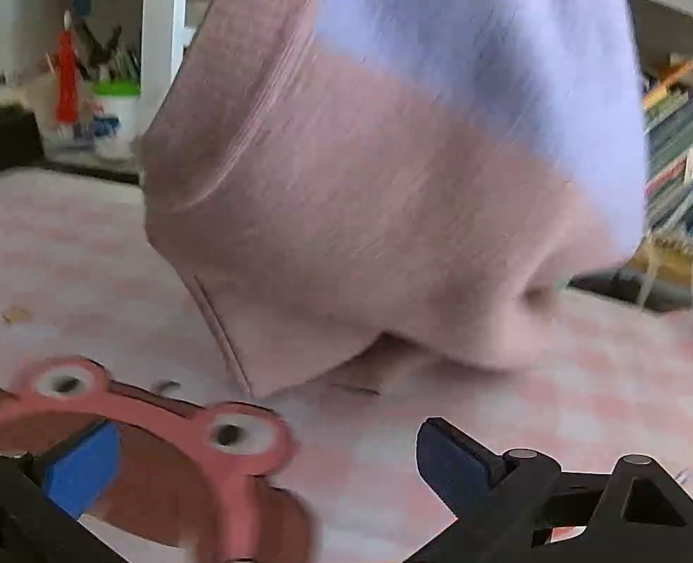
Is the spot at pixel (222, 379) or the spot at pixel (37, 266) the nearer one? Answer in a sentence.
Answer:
The spot at pixel (222, 379) is in front.
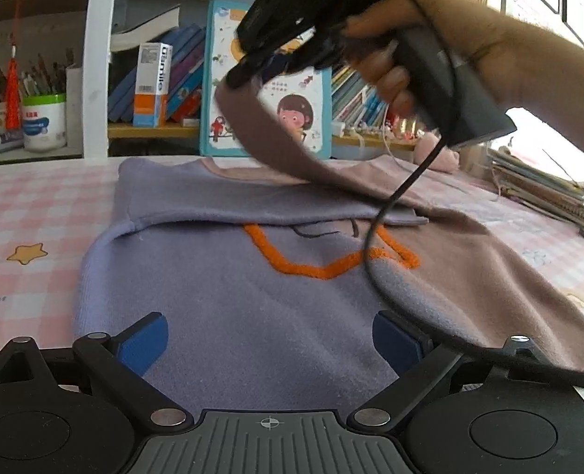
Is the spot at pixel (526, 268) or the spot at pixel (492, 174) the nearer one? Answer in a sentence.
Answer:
The spot at pixel (526, 268) is in front.
